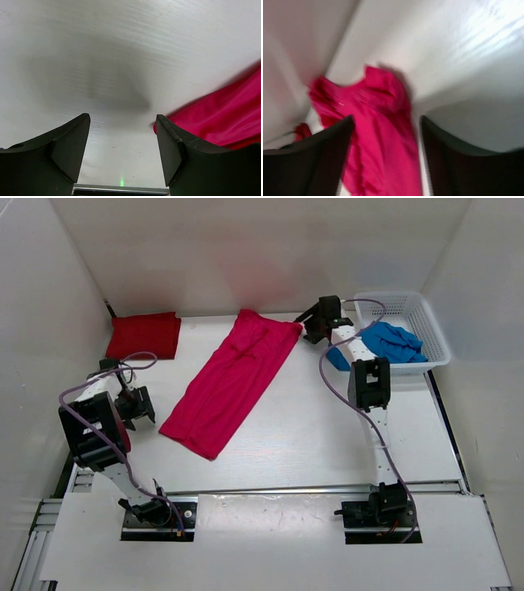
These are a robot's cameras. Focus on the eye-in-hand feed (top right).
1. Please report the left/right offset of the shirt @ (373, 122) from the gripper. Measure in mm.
17 millimeters left
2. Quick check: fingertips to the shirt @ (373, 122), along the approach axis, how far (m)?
0.015 meters
